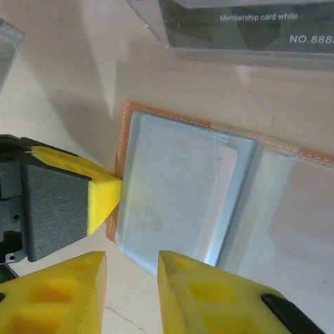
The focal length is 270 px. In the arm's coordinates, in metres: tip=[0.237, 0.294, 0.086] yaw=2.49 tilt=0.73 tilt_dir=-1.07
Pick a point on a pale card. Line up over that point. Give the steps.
Pale card: pixel (186, 181)
Going straight down, the gripper lands at: (205, 216)
Error right in the image ~ -0.011 m
Error up in the image ~ 0.017 m
Image right, in the arm's axes = (cos(yaw), sin(yaw)) = (cos(2.49), sin(2.49)) = (-0.795, 0.606)
Image up, in the arm's axes = (-sin(yaw), cos(yaw)) = (-0.606, -0.795)
Move = error right * image right + error up * image up = -0.011 * (-0.795, 0.606) + 0.017 * (-0.606, -0.795) = (-0.002, -0.020) m
New position = tip + move = (0.237, 0.294) + (-0.002, -0.020) = (0.235, 0.274) m
Length of the move = sqrt((-0.002)**2 + (-0.020)**2) = 0.02010 m
Lined up already (within 0.02 m)? 0.02010 >= 0.02, so no
